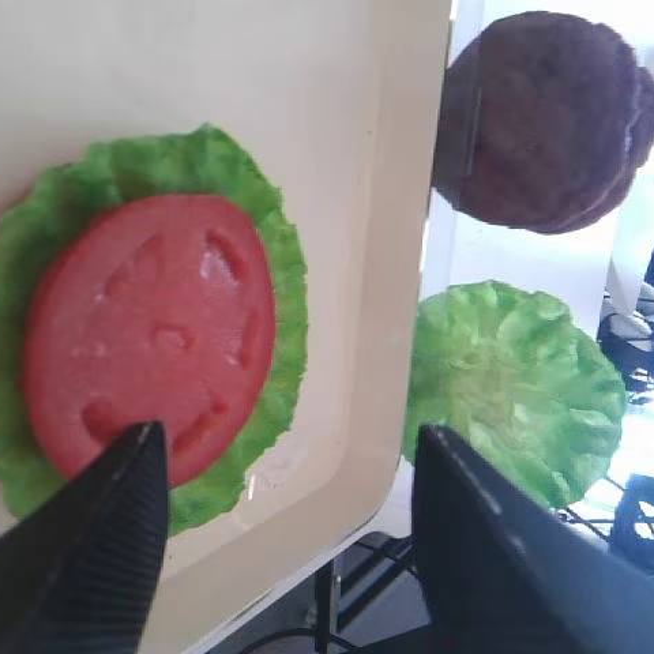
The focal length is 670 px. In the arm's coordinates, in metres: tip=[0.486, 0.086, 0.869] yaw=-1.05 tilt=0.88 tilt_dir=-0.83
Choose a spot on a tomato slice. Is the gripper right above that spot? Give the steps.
Tomato slice: at (150, 334)
Spot straight below the gripper: (100, 383)
Gap right in the image ≈ 0.015 m
Gap up in the image ≈ 0.009 m
Image right, in the arm's axes = (cos(yaw), sin(yaw)) = (cos(-1.05), sin(-1.05)) = (0.498, -0.867)
Image up, in the arm's axes = (-sin(yaw), cos(yaw)) = (0.867, 0.498)
Move = gap right × image right + gap up × image up = 0.015 × (0.498, -0.867) + 0.009 × (0.867, 0.498) = (0.015, -0.009) m
Goal = tip + move = (0.486, 0.086) + (0.015, -0.009) = (0.501, 0.077) m
Length of the move = √(0.015² + (-0.009)²) = 0.017 m
Lined up (within 0.02 m)? 0.017 < 0.02, so yes
